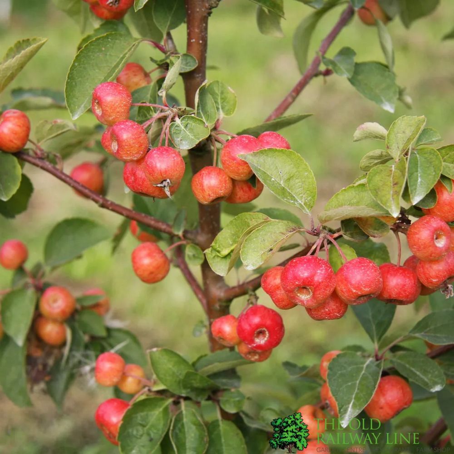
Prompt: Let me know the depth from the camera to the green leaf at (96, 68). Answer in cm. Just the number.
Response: 53

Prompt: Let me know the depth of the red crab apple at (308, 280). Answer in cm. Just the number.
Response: 47

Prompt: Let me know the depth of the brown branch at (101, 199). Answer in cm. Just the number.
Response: 58

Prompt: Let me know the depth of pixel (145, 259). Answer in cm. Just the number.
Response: 58

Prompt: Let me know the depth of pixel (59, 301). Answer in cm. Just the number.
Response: 66

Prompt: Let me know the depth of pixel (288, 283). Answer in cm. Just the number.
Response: 47

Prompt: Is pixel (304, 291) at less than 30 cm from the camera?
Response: nope

